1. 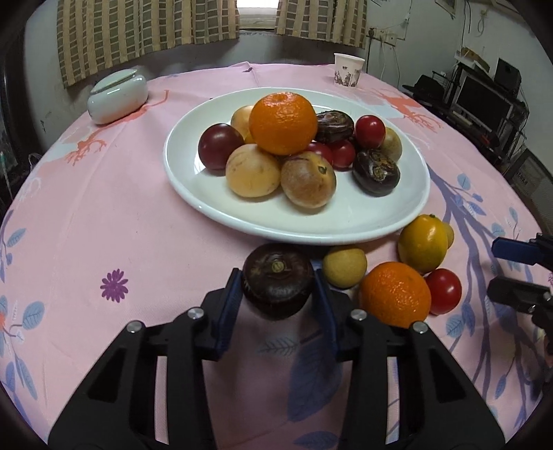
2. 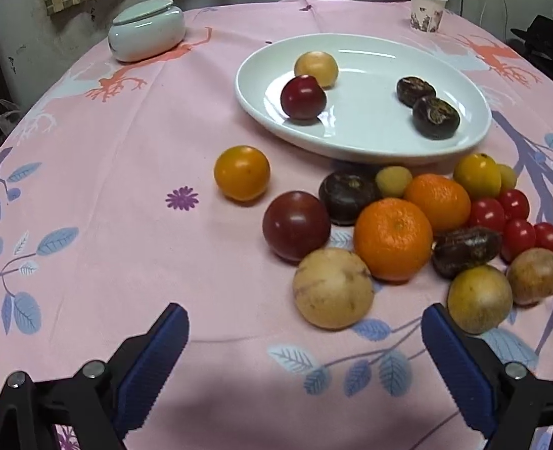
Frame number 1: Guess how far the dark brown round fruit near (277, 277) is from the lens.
10.8 cm
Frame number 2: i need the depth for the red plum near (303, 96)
24.3 cm
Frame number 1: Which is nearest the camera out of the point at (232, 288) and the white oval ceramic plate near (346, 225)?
The point at (232, 288)
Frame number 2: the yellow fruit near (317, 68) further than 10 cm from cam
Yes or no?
Yes
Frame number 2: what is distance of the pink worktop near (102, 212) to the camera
21.9 cm
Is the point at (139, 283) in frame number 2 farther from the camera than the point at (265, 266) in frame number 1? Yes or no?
Yes
